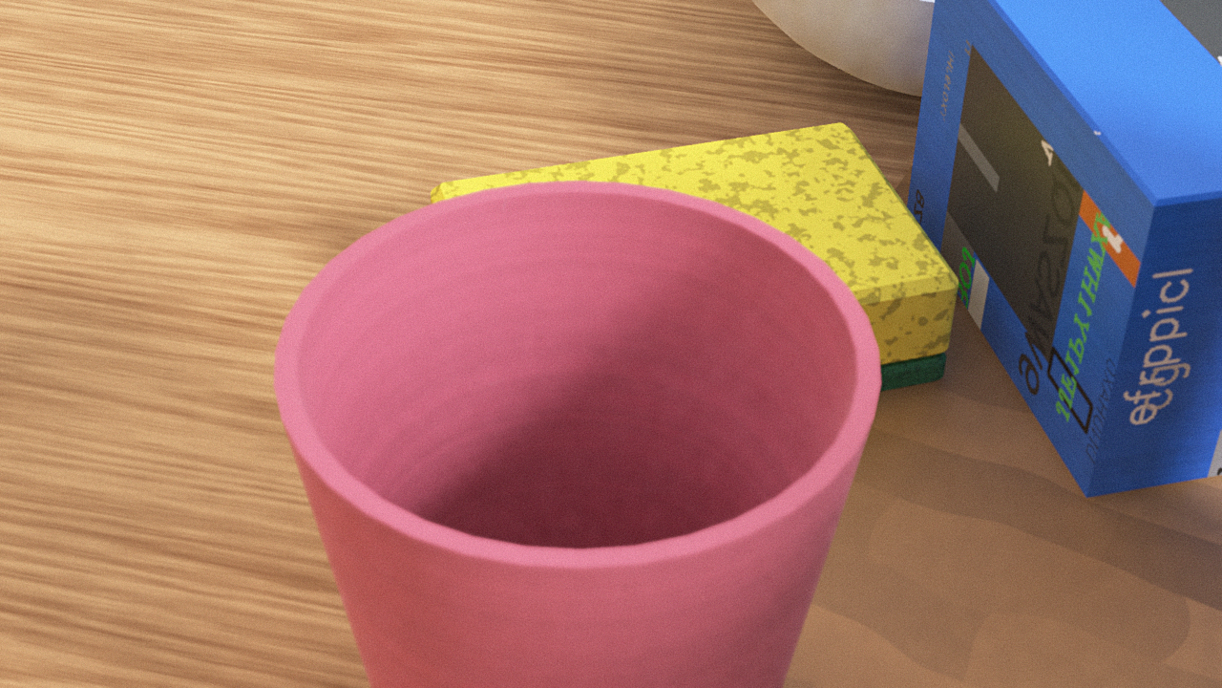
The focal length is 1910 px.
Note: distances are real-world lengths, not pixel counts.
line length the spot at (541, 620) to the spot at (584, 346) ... 0.07 meters
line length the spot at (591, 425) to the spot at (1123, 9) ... 0.14 meters
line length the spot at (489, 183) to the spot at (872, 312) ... 0.08 meters
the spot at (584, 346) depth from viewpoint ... 0.29 meters
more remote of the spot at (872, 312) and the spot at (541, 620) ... the spot at (872, 312)
